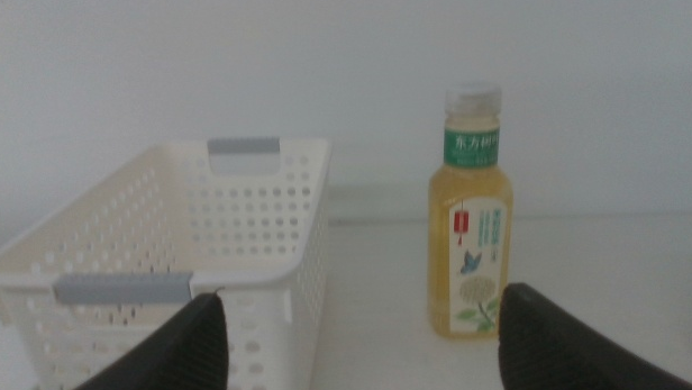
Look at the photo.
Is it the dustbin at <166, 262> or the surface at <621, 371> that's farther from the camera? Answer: the dustbin at <166, 262>
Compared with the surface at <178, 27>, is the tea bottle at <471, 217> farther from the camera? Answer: no
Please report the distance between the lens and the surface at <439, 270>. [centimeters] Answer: 40.4 cm
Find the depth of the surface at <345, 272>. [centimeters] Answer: 55.0 cm
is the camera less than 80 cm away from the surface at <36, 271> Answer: yes
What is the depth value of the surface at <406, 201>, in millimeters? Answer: 651 mm
